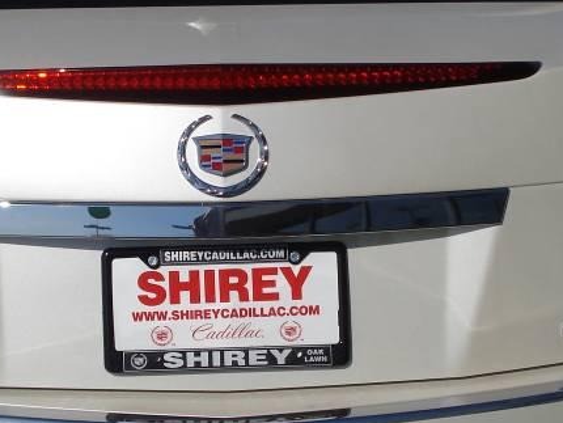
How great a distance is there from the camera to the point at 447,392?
2.44 metres

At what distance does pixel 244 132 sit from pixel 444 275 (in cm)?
41

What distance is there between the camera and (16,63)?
241cm

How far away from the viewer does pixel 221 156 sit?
2.32m

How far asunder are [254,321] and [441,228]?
337 mm

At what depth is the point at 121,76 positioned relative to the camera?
2.38 metres

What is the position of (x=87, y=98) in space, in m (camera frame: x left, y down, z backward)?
(0.31, -0.18, -2.35)

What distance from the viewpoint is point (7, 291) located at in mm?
2365

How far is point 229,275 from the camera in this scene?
2.40 m

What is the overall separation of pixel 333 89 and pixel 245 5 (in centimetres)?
47

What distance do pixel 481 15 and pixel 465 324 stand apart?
0.59m

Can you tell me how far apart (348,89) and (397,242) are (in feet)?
0.85

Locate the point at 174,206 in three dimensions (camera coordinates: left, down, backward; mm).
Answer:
(167, -8, -2323)

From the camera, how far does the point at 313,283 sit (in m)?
2.40

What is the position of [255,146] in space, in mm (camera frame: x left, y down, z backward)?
(40, -103, -2336)

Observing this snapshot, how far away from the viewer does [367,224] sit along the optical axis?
2.37 meters

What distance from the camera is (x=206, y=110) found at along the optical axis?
235 centimetres

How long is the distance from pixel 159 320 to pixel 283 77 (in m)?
0.44
